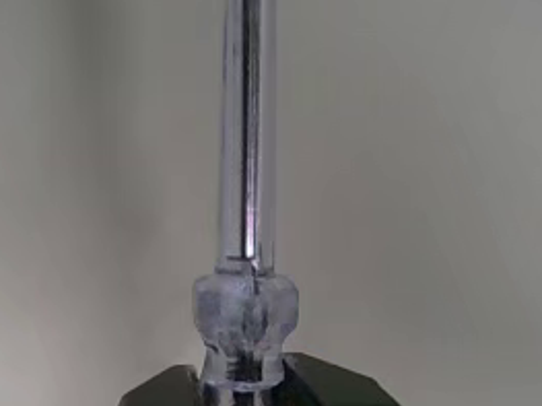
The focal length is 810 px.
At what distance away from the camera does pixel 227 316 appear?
3.66 inches

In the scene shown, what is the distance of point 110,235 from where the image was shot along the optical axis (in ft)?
0.377

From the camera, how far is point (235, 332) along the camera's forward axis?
92mm

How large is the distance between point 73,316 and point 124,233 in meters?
0.015

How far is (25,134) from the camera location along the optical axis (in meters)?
0.117

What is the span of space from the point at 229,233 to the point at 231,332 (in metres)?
0.019

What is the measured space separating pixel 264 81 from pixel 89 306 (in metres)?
0.041

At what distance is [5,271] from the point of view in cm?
11.8

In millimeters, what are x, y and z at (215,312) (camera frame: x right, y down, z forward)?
(-6, 13, 94)

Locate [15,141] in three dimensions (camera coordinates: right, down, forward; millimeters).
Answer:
(-37, -9, 117)

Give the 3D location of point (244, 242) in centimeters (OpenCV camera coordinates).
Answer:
(-0.4, 0.5, 10.7)

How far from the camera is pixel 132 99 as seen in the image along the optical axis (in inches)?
4.44

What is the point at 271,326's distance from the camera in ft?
0.307

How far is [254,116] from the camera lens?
107mm

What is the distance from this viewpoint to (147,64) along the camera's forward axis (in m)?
0.112
